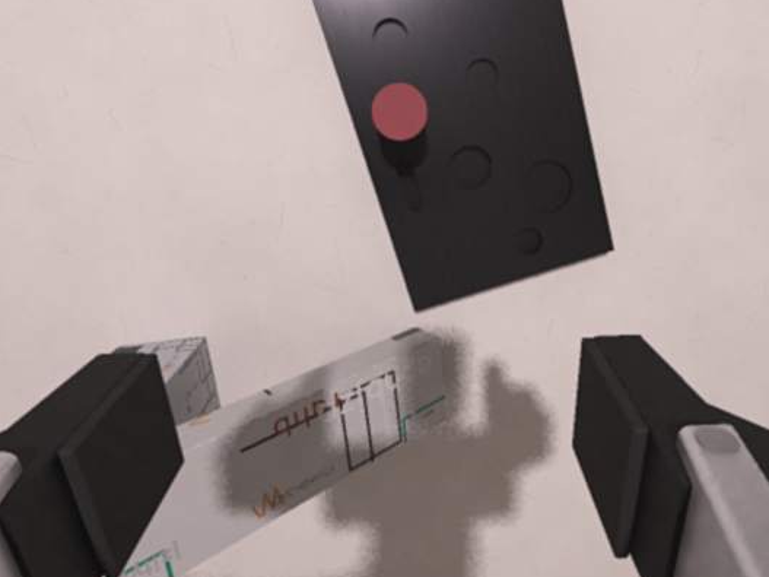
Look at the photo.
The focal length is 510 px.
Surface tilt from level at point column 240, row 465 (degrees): 36
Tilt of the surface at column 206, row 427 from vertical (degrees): 0
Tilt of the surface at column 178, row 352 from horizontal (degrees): 90
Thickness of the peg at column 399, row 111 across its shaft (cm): 2.4
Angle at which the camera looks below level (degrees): 71
